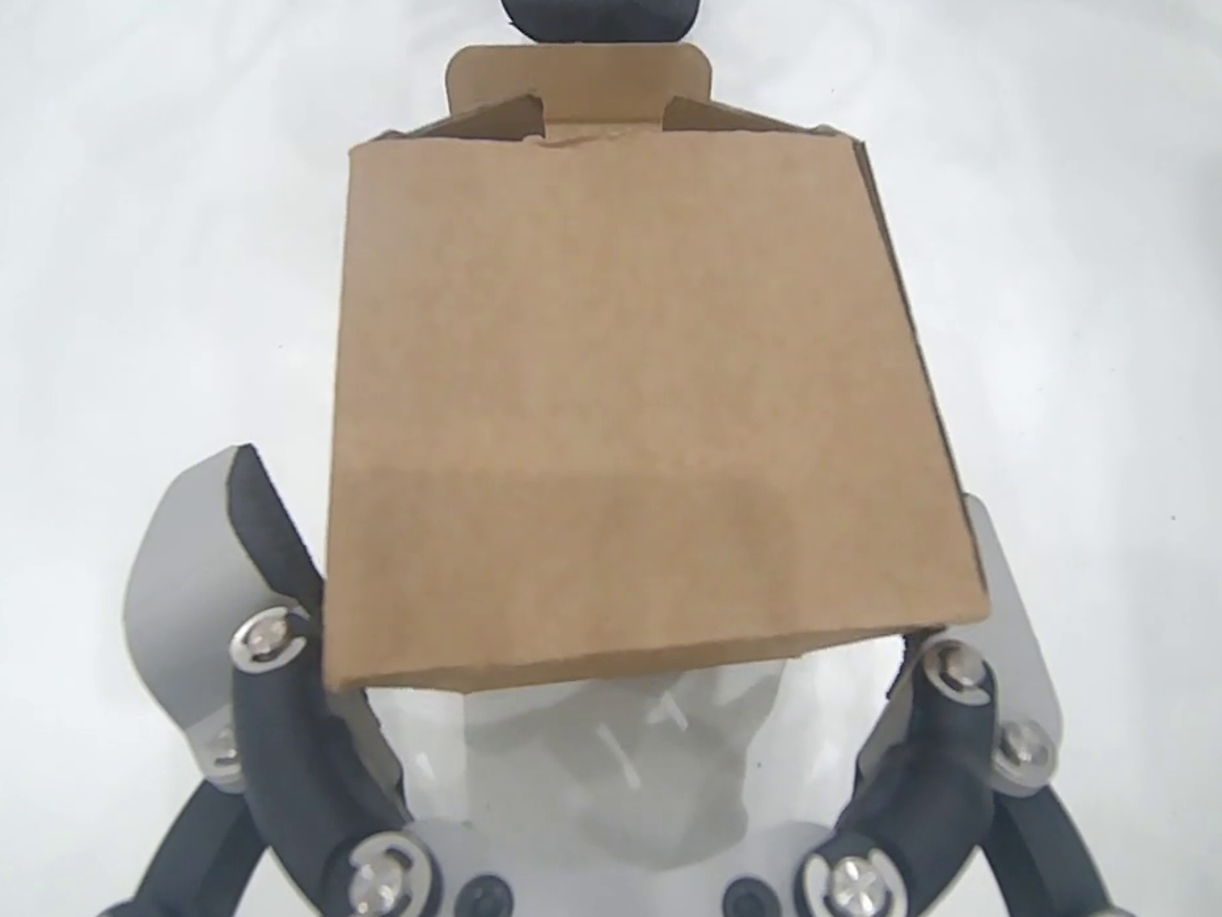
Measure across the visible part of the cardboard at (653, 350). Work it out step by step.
Actual span: about 8.0 cm
Endpoints: (337, 383), (910, 325)
Span in the image = sqrt((910 - 337)^2 + (383 - 325)^2) = 576 px
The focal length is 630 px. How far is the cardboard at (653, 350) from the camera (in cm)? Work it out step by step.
Distance from the camera = focal length * actual span / span in the image = 630 * 8.0 / 576 = 8.8 cm
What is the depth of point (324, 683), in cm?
6.9
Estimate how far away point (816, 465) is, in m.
0.080
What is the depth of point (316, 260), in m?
0.180
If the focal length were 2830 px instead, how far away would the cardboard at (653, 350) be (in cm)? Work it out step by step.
Distance from the camera = focal length * actual span / span in the image = 2830 * 8.0 / 576 = 39.3 cm
